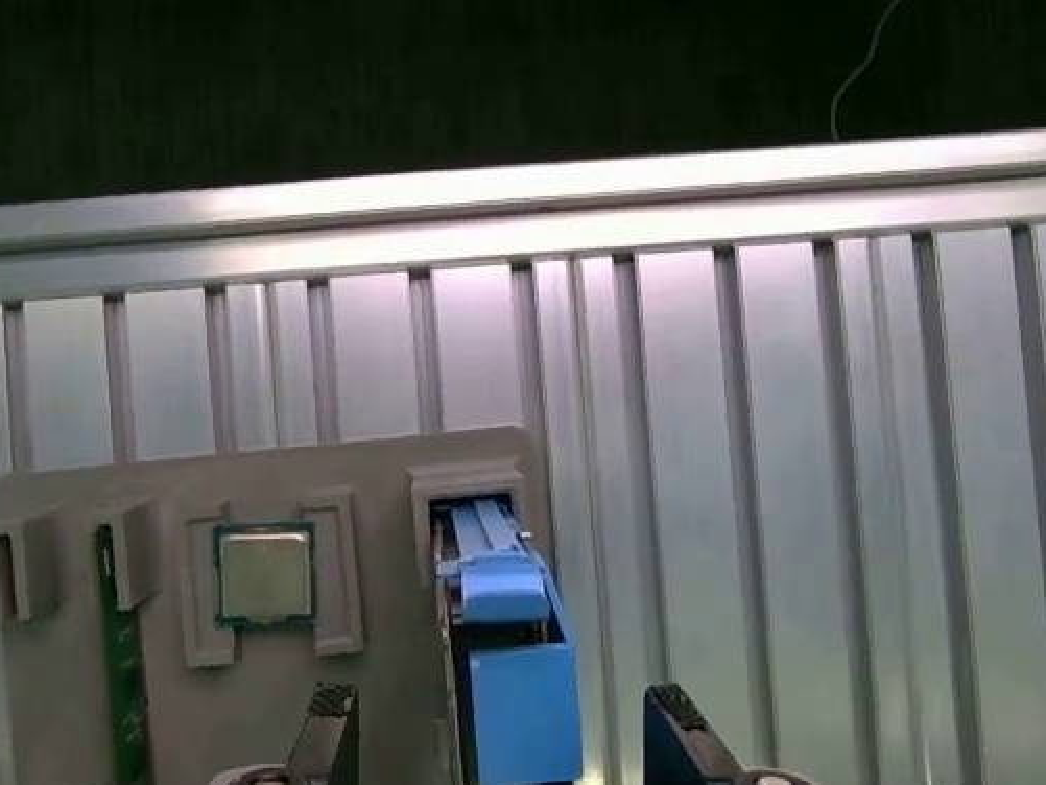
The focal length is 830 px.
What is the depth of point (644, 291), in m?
0.319
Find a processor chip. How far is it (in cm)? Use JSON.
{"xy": [264, 573], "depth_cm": 29.4}
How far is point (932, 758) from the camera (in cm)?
31.6
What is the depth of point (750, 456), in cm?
31.9
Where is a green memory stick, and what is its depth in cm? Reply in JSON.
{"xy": [124, 683], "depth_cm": 28.9}
